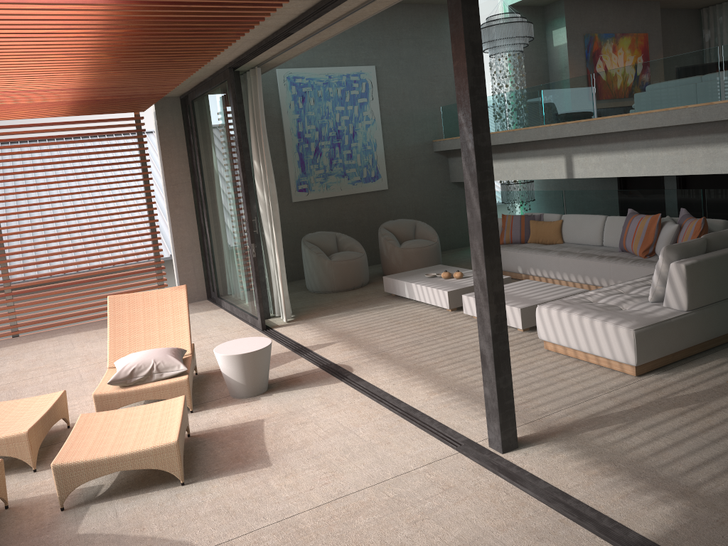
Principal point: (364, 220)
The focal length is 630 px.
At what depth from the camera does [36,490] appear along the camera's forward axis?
3875 millimetres

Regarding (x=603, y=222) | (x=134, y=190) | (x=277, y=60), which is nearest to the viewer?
(x=277, y=60)

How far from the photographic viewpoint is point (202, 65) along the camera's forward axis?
18.4 ft

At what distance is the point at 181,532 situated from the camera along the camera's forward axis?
324 cm

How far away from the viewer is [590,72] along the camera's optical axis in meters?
11.9

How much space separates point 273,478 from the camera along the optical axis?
3.70 meters

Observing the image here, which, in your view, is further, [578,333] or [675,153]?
[675,153]

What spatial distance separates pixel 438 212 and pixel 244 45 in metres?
5.93

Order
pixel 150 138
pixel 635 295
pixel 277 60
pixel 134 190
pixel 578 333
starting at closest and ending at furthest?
1. pixel 578 333
2. pixel 635 295
3. pixel 277 60
4. pixel 134 190
5. pixel 150 138

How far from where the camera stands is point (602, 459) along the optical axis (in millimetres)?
3459

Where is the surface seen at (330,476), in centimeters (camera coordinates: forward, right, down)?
(364, -19, 149)

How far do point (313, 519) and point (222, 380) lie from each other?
8.28 ft

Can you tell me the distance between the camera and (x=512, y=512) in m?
3.09

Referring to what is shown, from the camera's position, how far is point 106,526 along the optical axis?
3372 mm

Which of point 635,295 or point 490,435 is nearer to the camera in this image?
point 490,435

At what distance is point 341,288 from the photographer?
340 inches

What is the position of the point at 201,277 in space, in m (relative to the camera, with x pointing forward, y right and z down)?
(9.19, -2.38, 0.84)

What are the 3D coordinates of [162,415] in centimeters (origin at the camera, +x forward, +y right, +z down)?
(413, -133, 128)

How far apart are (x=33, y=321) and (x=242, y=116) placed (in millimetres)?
4008

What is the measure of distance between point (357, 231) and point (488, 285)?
686 cm

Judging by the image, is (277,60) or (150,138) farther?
(150,138)

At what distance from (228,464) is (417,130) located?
776 centimetres

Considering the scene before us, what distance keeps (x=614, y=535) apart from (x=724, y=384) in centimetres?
200
